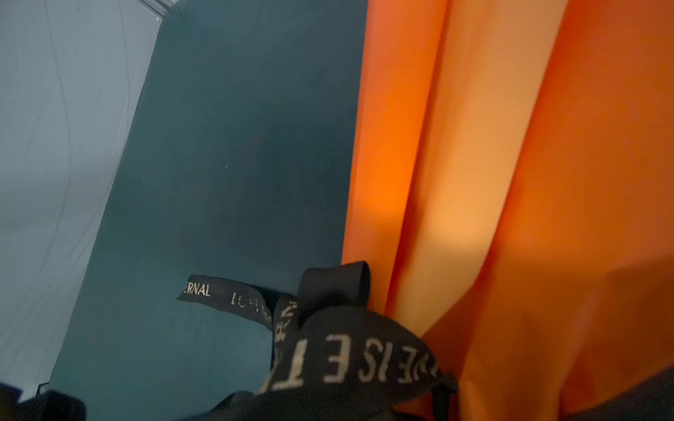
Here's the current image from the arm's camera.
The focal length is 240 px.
Are my fingertips within 0.02 metres of the black lettered ribbon at 347,357?
[A] No
[B] Yes
A
